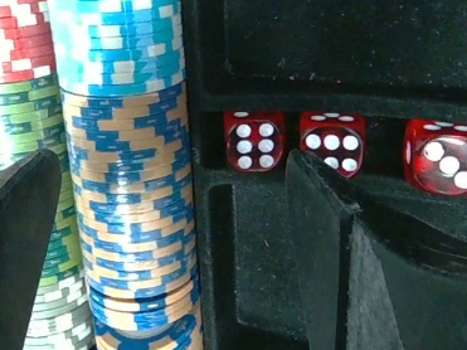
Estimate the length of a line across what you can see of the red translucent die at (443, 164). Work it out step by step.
Real span ≈ 1.9 cm
Opposite edges: (443, 122), (443, 194)
Span in pixels = 194 - 122 = 72 px
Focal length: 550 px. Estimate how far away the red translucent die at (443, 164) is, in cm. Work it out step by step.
Depth = focal length × real span / span in pixels = 550 × 1.9 / 72 = 14.5 cm
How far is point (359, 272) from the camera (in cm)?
8.2
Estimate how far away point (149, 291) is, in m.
0.17
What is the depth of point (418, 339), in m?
0.06
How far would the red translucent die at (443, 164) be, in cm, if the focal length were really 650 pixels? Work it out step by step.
Depth = focal length × real span / span in pixels = 650 × 1.9 / 72 = 17.2 cm
